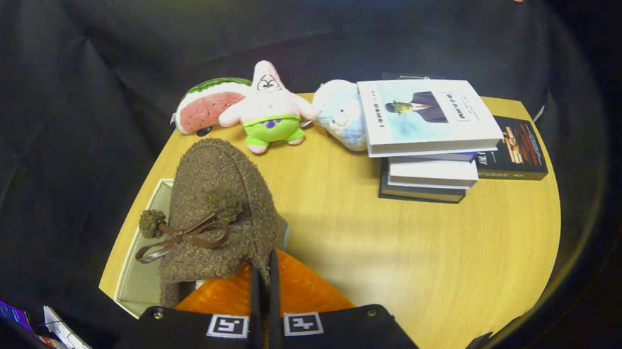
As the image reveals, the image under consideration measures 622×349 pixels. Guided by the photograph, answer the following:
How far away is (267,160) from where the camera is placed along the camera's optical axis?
0.539 metres

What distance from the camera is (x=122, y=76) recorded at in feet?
2.104

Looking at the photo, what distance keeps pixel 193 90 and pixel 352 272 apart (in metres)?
0.653

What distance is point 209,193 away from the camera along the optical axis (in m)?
0.132

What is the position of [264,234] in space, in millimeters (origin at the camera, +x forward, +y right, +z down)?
(133, -27, 42)

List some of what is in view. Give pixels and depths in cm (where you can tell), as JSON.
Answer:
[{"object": "brown fuzzy shoe", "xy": [219, 210], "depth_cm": 12.5}, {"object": "storage box", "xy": [141, 266]}]

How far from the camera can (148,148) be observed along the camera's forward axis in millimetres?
928

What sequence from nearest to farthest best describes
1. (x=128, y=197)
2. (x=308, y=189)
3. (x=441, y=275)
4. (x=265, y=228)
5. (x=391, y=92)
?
1. (x=265, y=228)
2. (x=441, y=275)
3. (x=391, y=92)
4. (x=308, y=189)
5. (x=128, y=197)

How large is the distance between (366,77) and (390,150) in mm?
385

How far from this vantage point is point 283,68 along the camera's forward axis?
2.013 feet

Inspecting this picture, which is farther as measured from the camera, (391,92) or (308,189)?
(308,189)

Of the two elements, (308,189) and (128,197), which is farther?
(128,197)

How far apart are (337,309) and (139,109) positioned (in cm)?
114.4

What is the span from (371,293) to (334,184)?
25.2cm

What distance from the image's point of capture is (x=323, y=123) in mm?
490

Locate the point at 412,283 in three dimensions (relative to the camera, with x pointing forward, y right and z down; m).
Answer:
(0.328, 0.181, 0.211)

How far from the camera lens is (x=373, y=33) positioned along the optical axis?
0.473 metres

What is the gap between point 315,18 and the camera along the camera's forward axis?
45.4 cm
